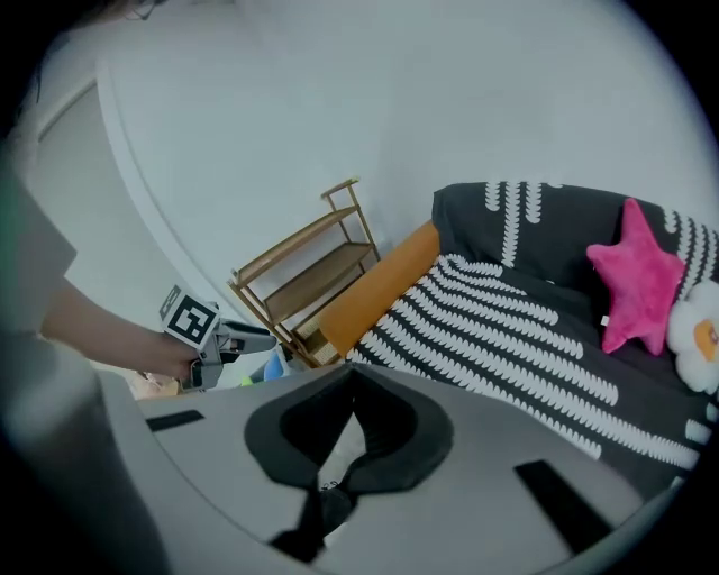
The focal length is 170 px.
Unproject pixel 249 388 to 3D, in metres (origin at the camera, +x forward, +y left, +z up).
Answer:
(0.065, 0.051, -0.049)

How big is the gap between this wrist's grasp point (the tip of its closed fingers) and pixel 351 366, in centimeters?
0.8

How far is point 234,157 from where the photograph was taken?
0.695 m

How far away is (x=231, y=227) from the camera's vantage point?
2.626ft

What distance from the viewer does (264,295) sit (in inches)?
41.70

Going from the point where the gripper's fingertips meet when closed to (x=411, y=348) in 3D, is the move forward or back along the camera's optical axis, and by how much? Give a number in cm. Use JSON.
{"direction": "forward", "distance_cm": 38.3}

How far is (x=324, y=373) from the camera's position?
91 mm

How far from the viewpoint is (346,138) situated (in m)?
0.698

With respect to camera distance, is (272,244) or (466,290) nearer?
(466,290)

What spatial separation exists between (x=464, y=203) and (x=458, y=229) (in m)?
0.098

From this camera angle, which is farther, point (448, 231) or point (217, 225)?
point (217, 225)

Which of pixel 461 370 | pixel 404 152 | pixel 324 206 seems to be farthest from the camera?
pixel 324 206

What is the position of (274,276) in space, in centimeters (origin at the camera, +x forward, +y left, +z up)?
(106.6, 55.8, 4.6)

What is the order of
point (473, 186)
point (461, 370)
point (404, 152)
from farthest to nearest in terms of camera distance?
point (404, 152), point (473, 186), point (461, 370)

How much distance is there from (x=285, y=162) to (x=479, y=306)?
1.234 meters

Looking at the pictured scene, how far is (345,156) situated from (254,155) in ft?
1.763

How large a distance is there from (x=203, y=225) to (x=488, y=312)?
52.78 inches

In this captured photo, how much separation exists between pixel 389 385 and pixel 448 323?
0.513 meters

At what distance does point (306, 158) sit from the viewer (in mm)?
923

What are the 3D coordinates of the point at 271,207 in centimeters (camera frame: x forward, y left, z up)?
(89.9, 51.9, 45.7)

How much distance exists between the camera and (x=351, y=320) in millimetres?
571

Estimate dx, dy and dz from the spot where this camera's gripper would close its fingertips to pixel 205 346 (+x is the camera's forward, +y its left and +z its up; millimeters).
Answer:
(81, 214, -38)

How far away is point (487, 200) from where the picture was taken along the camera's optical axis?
1.483 feet

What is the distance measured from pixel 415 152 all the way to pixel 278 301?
1037 mm

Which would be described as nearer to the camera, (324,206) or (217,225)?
(217,225)

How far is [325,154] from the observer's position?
0.863 metres

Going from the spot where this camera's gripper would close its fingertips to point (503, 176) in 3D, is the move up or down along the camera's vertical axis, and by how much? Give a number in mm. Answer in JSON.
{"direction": "up", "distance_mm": 380}
